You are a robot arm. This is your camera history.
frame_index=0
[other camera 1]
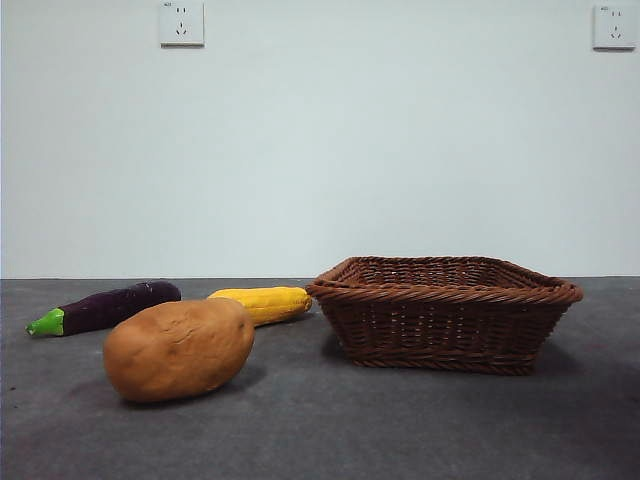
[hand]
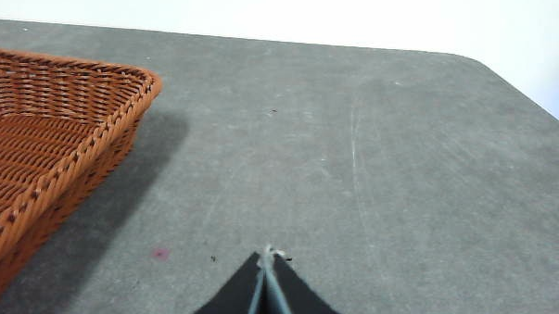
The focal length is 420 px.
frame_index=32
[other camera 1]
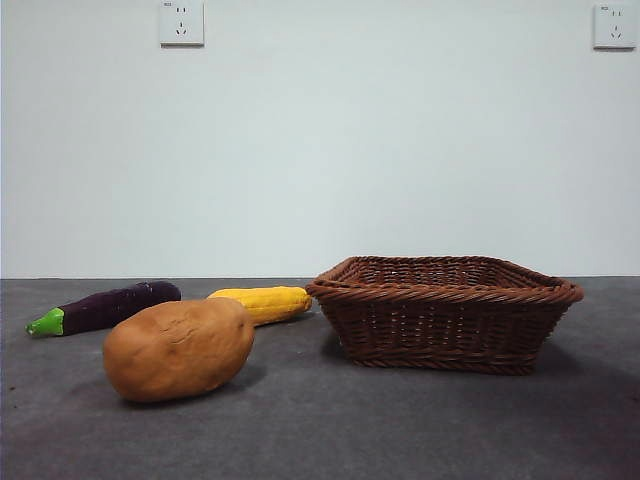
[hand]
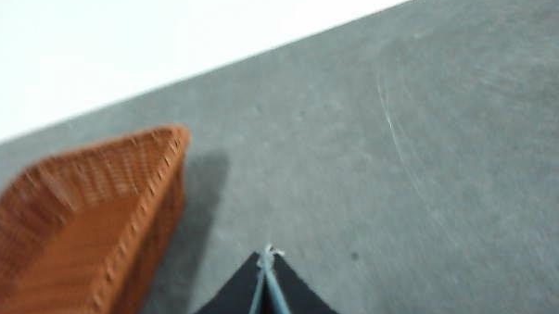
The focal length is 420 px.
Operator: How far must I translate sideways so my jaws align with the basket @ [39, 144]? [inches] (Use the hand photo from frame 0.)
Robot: I'd say 7.9 in left.
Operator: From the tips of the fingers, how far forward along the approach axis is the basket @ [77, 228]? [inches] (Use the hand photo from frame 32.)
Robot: 10.1 in ahead.
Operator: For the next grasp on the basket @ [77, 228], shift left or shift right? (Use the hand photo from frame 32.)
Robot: For the basket @ [77, 228], it's left.
